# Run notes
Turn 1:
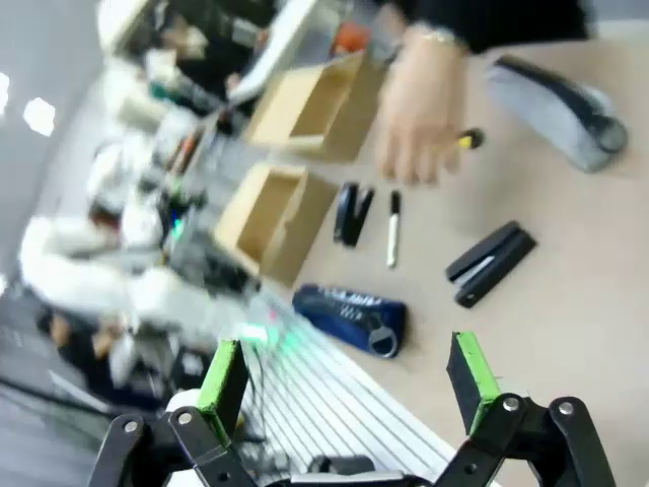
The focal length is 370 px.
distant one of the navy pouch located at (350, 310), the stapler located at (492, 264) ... The navy pouch
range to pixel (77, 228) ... 89.4 cm
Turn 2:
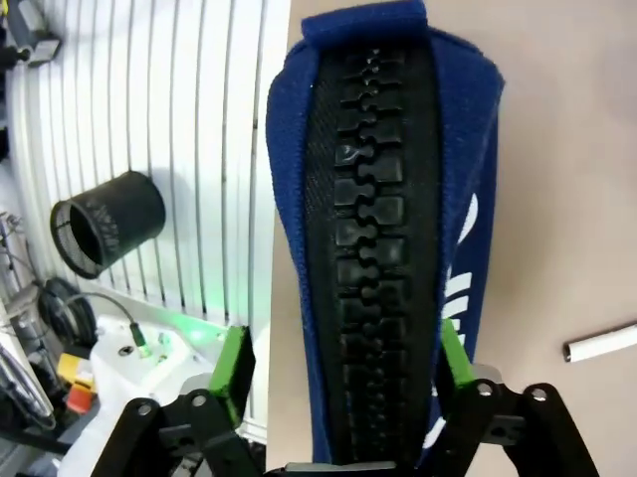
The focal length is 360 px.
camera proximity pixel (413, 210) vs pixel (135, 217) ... Pixel (413, 210)
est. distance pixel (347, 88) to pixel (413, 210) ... 2.8 cm
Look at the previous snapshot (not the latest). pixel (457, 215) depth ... 50.1 cm
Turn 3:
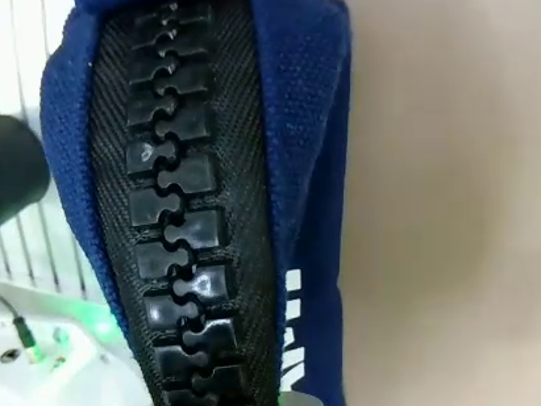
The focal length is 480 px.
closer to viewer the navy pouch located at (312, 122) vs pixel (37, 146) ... The navy pouch located at (312, 122)
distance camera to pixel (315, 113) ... 6.9 cm
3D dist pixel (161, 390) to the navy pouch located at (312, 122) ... 4.7 cm
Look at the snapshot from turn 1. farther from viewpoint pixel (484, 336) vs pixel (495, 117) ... Pixel (495, 117)
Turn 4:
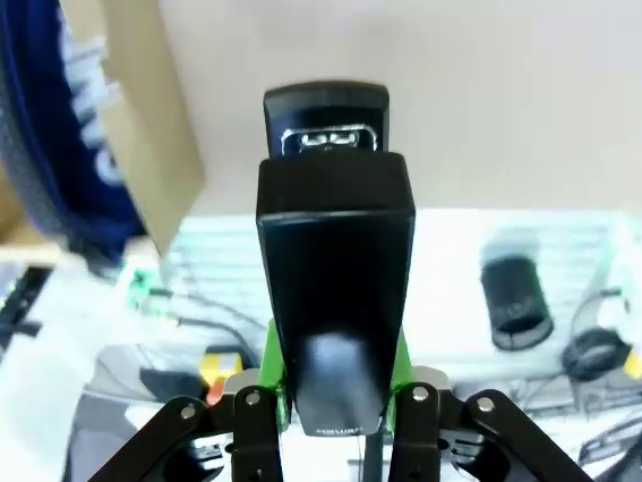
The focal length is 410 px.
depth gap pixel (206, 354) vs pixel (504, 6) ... 51.6 cm
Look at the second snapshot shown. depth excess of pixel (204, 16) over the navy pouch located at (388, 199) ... 19.9 cm
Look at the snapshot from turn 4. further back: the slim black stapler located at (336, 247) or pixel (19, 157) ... Pixel (19, 157)
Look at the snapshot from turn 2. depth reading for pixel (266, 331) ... 39.3 cm
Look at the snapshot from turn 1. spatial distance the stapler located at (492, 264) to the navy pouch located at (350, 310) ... 19.6 cm
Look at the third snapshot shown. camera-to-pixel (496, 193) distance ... 13.9 cm
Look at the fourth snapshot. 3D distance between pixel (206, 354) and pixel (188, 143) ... 53.2 cm
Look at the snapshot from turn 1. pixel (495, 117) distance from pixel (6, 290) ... 558.1 cm
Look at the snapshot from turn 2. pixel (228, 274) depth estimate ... 37.2 cm
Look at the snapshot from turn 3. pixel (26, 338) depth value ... 36.5 cm
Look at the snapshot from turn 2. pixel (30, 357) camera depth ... 48.7 cm
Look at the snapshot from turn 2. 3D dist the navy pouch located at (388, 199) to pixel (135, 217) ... 32.2 cm
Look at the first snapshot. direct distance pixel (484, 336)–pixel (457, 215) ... 18.0 cm
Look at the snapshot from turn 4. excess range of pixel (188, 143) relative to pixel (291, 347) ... 15.2 cm
